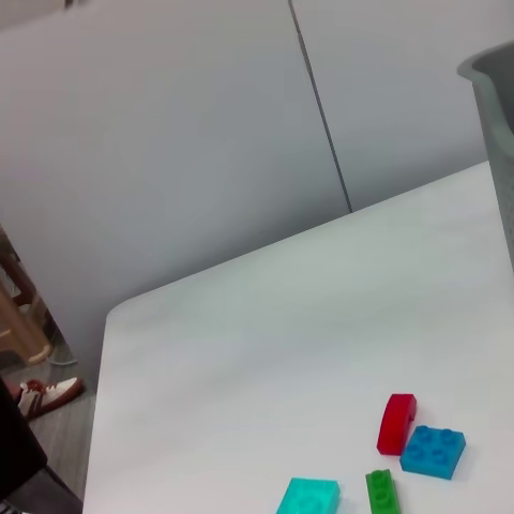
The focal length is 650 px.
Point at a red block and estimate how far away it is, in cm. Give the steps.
Position in the image: (402, 407)
Edge pixels: (388, 455), (404, 395)
Size in the image = √((404 - 388)² + (455 - 395)²) = 62 px
Physical size ≈ 4.4 cm
Distance from the camera = focal length · physical size / size in the image = 650 · 4.4 / 62 = 46.1 cm
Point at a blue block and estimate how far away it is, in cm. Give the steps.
Position in the image: (432, 452)
Edge pixels: (406, 446), (459, 456)
Size in the image = √((459 - 406)² + (456 - 446)²) = 54 px
Physical size ≈ 3.3 cm
Distance from the camera = focal length · physical size / size in the image = 650 · 3.3 / 54 = 39.7 cm
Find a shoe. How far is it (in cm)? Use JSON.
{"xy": [40, 398], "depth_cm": 181.7}
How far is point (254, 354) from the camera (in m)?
0.577
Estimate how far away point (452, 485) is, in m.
0.386
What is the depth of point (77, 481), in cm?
148.4
